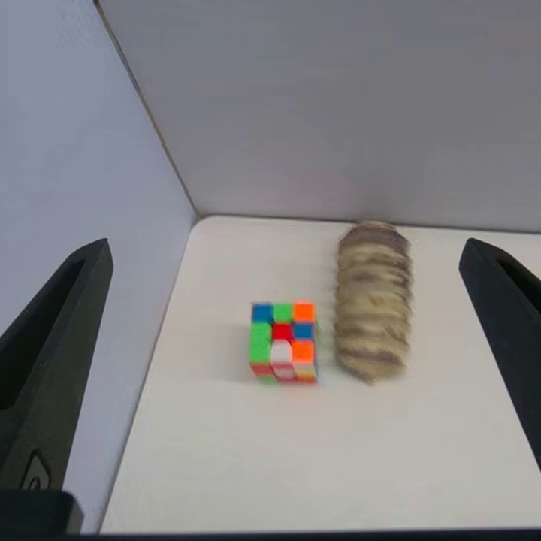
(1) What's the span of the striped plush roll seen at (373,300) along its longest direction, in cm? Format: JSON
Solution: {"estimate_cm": 15.7}
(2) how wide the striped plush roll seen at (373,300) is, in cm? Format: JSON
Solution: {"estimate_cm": 6.9}
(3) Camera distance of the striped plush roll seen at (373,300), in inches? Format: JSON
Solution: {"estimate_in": 17.0}
